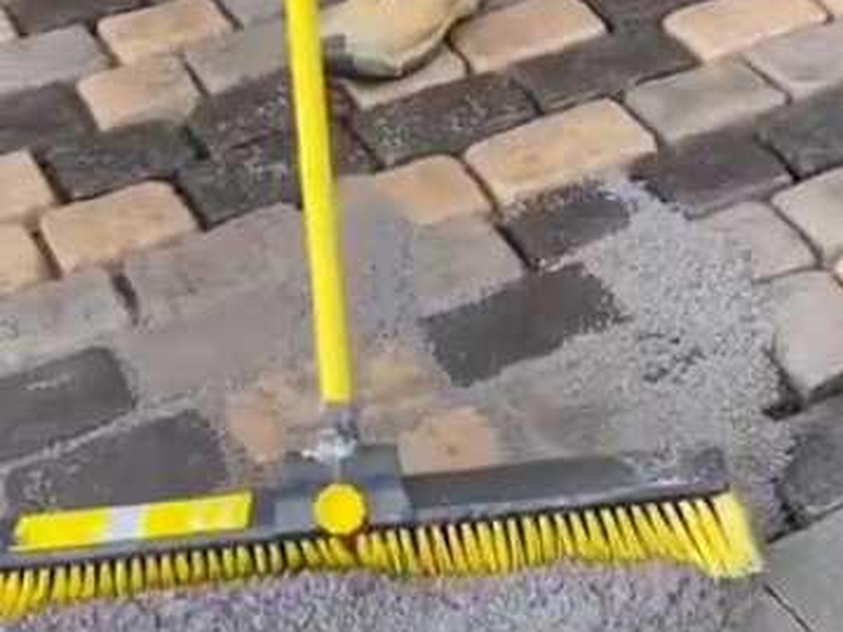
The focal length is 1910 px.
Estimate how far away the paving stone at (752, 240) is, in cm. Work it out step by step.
Edge pixels: (700, 224), (814, 263)
Physical span ≈ 15.7 cm
Apparent span = √((814 - 700)² + (263 - 224)²) = 120 px
Distance = focal length × physical span / apparent span = 1910 × 15.7 / 120 = 249.9 cm
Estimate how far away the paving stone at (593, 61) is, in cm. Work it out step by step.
Edge pixels: (530, 96), (676, 41)
Physical span ≈ 22.8 cm
Apparent span = √((676 - 530)² + (96 - 41)²) = 156 px
Distance = focal length × physical span / apparent span = 1910 × 22.8 / 156 = 279.2 cm
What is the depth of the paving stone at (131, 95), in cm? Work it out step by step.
Edge pixels: (86, 107), (195, 84)
Physical span ≈ 16.3 cm
Apparent span = √((195 - 86)² + (107 - 84)²) = 111 px
Distance = focal length × physical span / apparent span = 1910 × 16.3 / 111 = 280.5 cm
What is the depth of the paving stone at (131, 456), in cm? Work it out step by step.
Edge pixels: (4, 500), (222, 444)
Physical span ≈ 26.6 cm
Apparent span = √((222 - 4)² + (500 - 444)²) = 225 px
Distance = focal length × physical span / apparent span = 1910 × 26.6 / 225 = 225.8 cm
